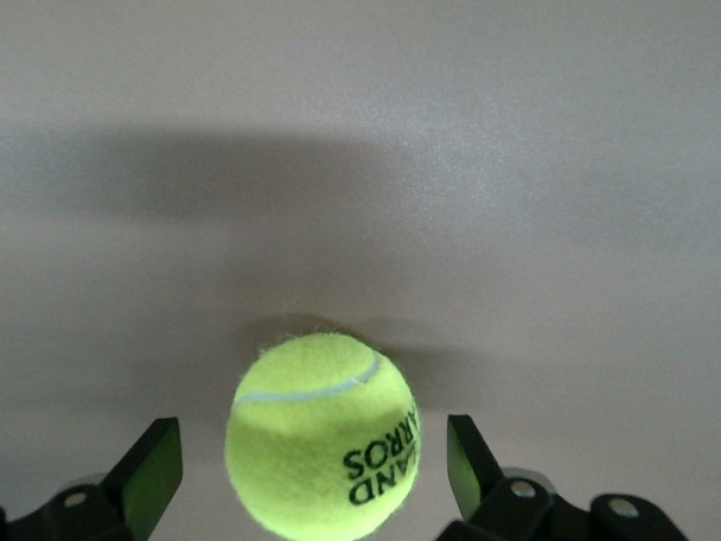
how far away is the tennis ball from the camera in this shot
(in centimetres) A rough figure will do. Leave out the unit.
14
